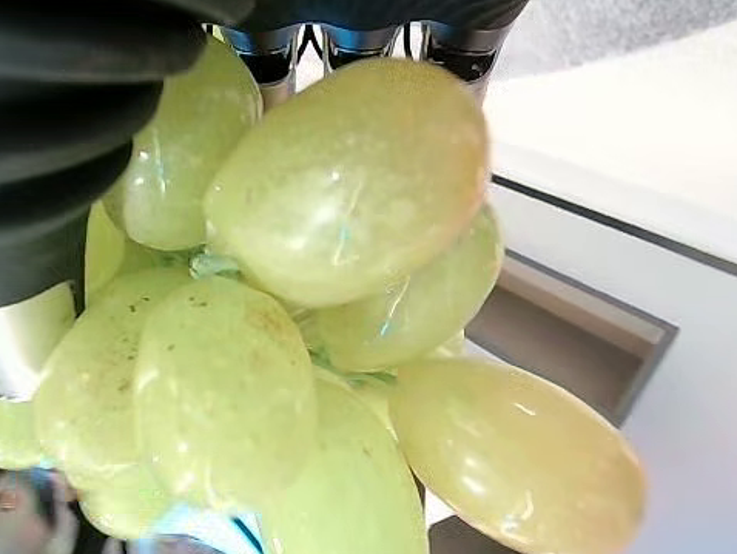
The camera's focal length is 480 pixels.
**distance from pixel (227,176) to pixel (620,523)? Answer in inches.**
3.4 in

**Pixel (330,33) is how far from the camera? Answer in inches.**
3.6 in

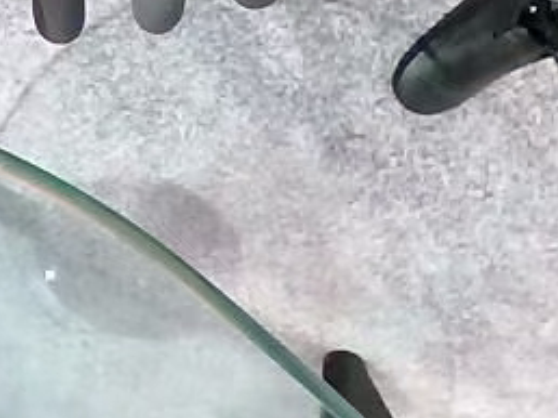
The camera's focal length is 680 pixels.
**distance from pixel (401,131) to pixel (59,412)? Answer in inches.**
18.2 in

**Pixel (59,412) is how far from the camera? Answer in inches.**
11.3 in

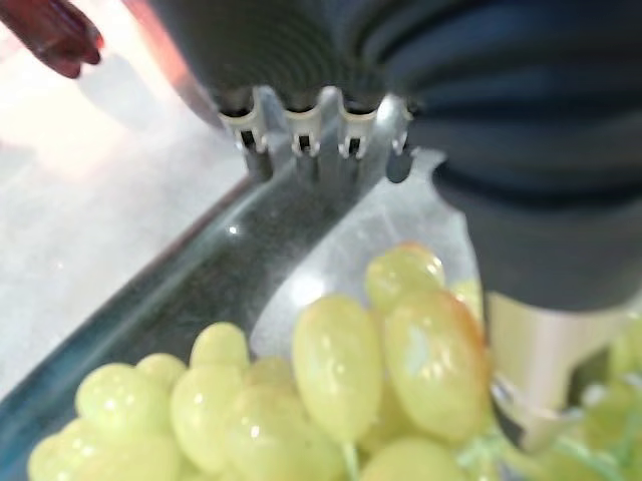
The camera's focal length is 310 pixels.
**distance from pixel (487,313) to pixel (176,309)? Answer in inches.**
7.0 in

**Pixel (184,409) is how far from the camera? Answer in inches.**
3.7 in

